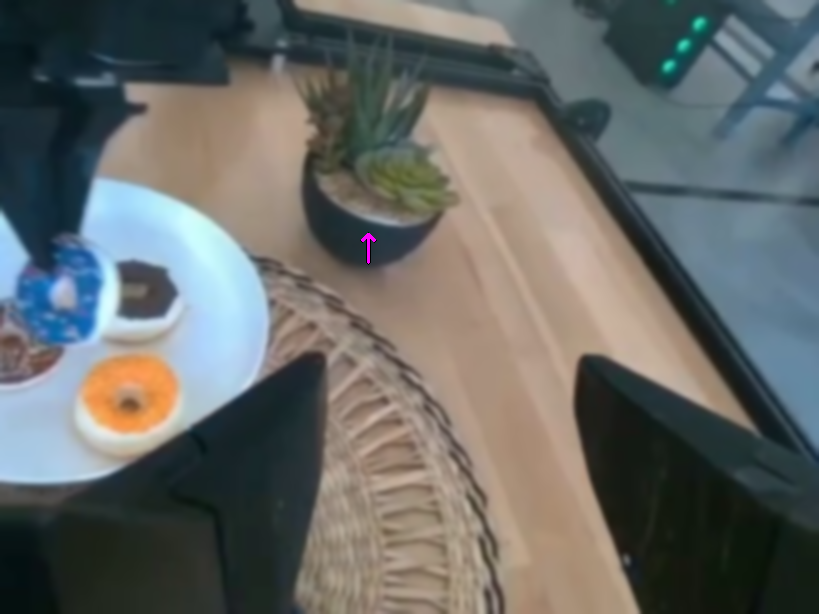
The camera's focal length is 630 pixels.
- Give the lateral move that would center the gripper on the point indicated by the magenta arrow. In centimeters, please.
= left 3.3
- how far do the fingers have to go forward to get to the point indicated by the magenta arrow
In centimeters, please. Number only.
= 29.9
